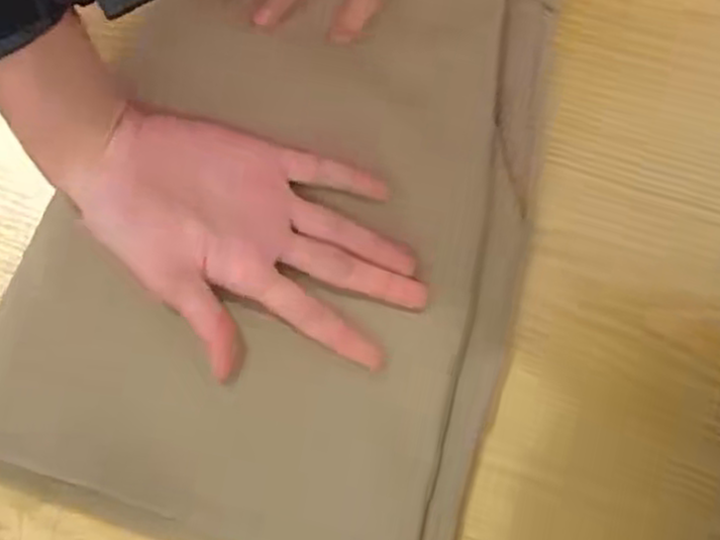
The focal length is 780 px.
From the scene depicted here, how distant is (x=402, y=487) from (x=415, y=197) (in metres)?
0.133

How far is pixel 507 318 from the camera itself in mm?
384

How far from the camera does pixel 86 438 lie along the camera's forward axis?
34.9 centimetres

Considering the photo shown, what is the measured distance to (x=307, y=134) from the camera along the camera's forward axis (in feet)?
1.247

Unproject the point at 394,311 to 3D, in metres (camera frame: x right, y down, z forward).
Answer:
(0.016, 0.019, 0.374)

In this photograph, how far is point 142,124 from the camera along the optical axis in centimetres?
35.1

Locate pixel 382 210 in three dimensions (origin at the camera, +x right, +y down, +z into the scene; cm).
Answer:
(1.0, -2.8, 36.9)

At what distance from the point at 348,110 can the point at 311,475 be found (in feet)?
0.575

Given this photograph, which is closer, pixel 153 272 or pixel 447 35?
pixel 153 272

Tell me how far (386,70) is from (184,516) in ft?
0.764

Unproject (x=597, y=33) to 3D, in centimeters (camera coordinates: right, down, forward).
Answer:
(12.6, -12.6, 42.1)

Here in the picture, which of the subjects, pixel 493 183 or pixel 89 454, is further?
pixel 493 183

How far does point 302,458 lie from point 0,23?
0.228m

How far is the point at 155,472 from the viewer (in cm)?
35.2

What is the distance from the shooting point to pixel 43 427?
0.345 meters

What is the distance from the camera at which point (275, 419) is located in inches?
14.38

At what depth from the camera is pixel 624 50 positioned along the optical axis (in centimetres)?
42.5

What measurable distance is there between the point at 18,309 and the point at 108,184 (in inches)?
3.01

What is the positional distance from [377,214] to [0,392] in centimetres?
19.1

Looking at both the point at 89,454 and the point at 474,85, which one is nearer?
the point at 89,454

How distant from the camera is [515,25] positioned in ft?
1.285
